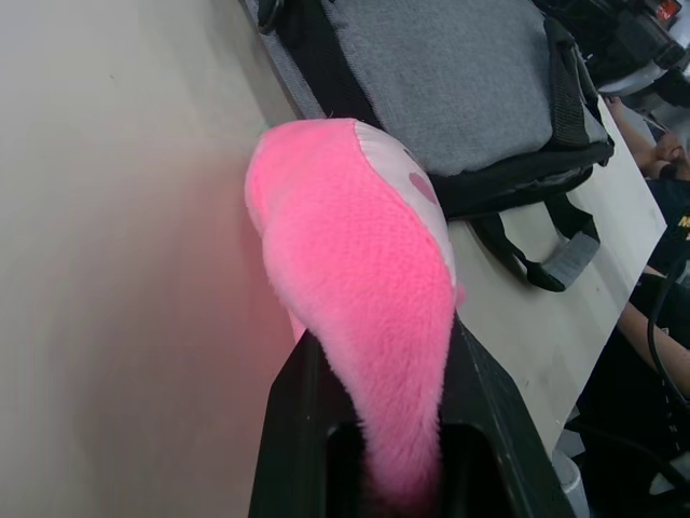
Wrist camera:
[request] Which is the more faraway one, point (168, 77) or point (84, 315)?
[reply] Point (168, 77).
[request] Would you say point (178, 17) or point (466, 222) is farther from the camera?
[reply] Point (466, 222).
[request] Roughly how far is point (261, 153) from point (575, 322) in the actual scene? Answer in centimeters. Roughly is fine. Spell it out.
[reply] Twenty-seven centimetres.
[request] Find the real distance, not the image one, between point (335, 111) and point (466, 222). Answer in centimeters. Roughly is fine. Spell it out.
[reply] Twelve centimetres.
[request] Compute the depth of point (261, 153) in camera coordinates. Answer in centimeters. Roughly is fine. Spell it out.
[reply] Twelve centimetres.
[request] What distance is point (575, 322) from the camera at? Answer in centimeters. Roughly is fine. Spell it out.
[reply] Thirty centimetres.
[request] Report the depth value at point (335, 111). Answer in centimeters. Roughly is fine. Spell it out.
[reply] Fifteen centimetres.
[request] Taking depth into account, what's the distance between point (178, 17) and point (168, 77)? Answer in centimeters. Roughly is fine. Spell it out.
[reply] Three centimetres.
